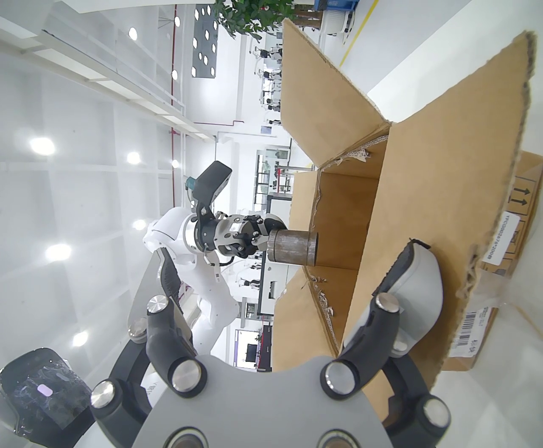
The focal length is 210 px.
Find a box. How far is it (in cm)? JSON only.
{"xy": [432, 177], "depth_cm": 10.2}
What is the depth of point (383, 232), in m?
0.145
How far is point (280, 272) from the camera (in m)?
1.053
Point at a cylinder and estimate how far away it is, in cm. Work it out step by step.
Pixel: (287, 246)
Opposite edges: (267, 244), (317, 249)
Size in pixels = √((317 − 267)² + (249 − 244)²) = 50 px
Physical size ≈ 7.2 cm
Depth = focal length × physical size ÷ size in pixels = 210 × 7.2 ÷ 50 = 30.2 cm
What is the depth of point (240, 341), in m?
4.898
